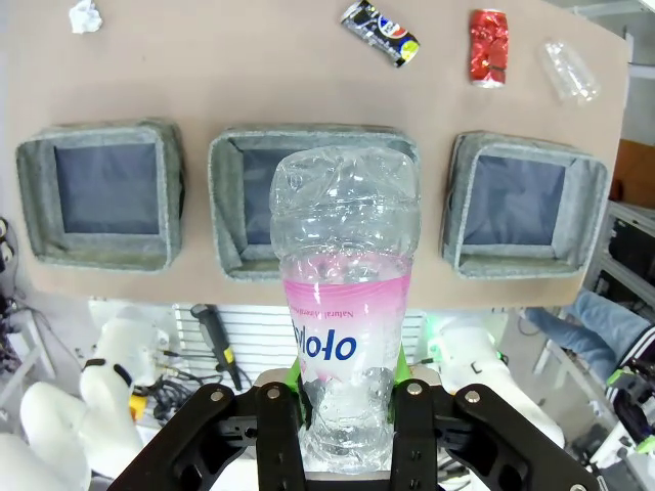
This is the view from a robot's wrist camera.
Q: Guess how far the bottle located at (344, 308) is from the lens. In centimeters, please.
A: 10.0 centimeters.
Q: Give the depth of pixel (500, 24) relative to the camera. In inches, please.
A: 17.3 inches.
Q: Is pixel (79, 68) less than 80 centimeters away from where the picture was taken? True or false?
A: True.
